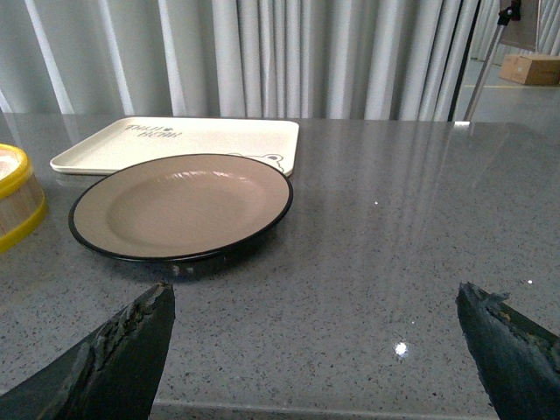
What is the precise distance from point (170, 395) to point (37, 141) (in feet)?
2.128

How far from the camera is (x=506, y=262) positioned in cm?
34.7

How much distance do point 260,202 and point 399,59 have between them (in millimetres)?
544

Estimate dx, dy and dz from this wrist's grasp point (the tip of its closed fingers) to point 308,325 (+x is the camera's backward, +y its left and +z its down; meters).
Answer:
(-0.179, -0.015, 0.066)

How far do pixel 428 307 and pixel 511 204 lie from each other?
0.819 ft

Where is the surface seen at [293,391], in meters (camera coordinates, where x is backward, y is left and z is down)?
(-0.231, -0.009, 0.118)

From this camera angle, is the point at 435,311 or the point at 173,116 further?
the point at 173,116

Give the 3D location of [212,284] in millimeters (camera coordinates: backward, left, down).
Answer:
(-321, 63, 65)

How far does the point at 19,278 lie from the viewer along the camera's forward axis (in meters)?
0.329

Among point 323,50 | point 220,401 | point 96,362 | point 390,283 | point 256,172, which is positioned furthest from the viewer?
point 323,50

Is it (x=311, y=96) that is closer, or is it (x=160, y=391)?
(x=160, y=391)

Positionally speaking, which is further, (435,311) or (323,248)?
(323,248)

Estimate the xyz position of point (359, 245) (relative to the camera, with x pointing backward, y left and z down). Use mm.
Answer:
(-374, -85, 33)

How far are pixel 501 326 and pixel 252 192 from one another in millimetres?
347

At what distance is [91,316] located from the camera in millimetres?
288

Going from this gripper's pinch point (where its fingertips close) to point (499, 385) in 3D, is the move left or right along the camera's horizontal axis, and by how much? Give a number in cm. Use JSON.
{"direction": "right", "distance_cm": 4.5}

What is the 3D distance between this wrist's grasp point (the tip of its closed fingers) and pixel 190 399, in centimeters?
17.4

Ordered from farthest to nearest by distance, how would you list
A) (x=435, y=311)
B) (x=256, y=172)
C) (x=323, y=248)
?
(x=256, y=172) > (x=323, y=248) > (x=435, y=311)

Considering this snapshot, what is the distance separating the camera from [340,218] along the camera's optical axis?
422 millimetres

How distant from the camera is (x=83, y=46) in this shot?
77.4 centimetres

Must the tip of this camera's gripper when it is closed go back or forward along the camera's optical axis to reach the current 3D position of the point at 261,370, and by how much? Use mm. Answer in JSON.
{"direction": "forward", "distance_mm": 144}

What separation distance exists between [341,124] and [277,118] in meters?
0.148

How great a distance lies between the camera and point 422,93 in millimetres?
757

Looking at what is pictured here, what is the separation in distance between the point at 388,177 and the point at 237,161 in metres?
0.231

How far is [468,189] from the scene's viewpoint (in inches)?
19.17

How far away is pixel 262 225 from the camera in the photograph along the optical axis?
1.072 ft

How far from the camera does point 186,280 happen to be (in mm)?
326
